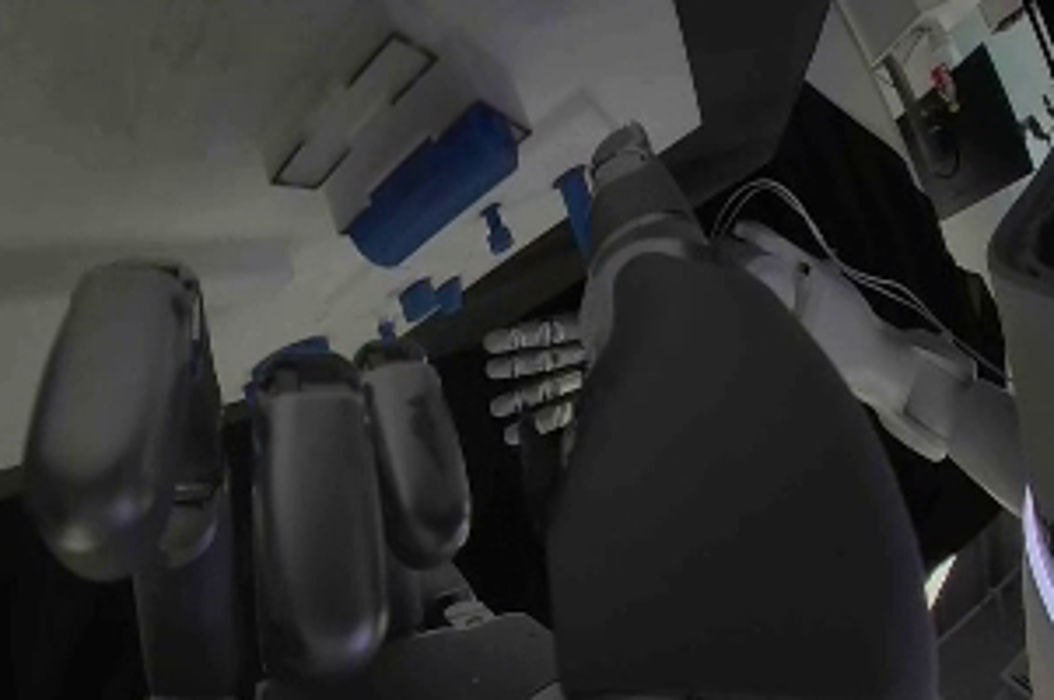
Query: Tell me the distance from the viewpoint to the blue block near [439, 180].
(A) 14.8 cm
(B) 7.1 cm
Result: A
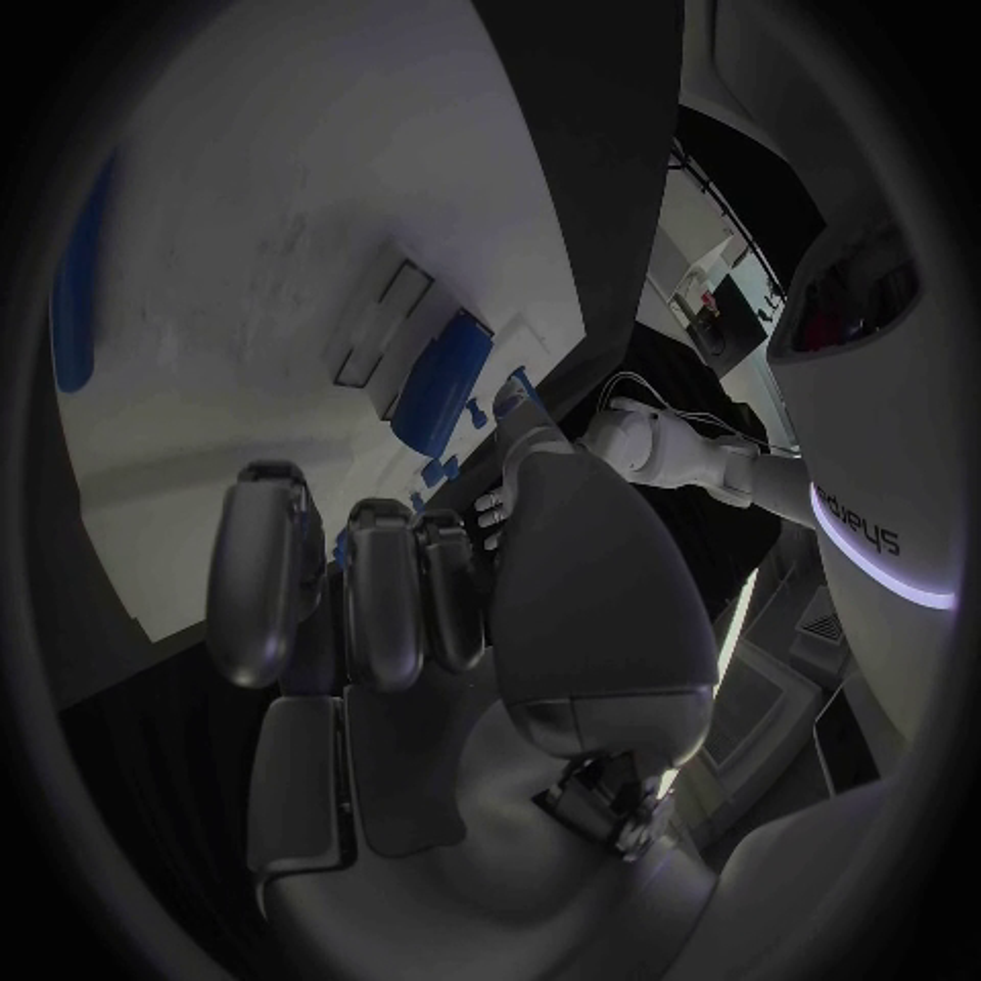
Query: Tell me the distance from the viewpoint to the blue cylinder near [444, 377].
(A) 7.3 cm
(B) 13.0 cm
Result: B
